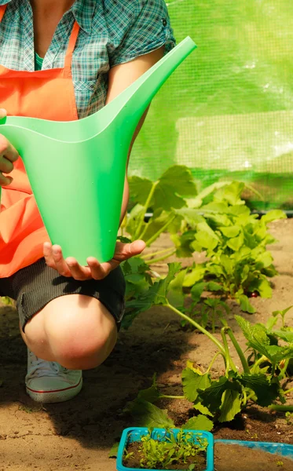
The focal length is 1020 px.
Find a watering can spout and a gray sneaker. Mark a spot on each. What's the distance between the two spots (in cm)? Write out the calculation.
Watering can spout: pixel (148, 86), depth ≈ 147.5 cm
Gray sneaker: pixel (51, 381), depth ≈ 183.6 cm
Gap across the image ≈ 50.8 cm
Depth gap = 183.6 - 147.5 = 36.1 cm
Total distance = √(gap across the image² + depth gap²) = √(50.8² + 36.1²) = 62.3 cm
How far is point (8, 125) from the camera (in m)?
1.479
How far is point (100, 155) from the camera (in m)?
1.483
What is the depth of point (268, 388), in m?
1.671
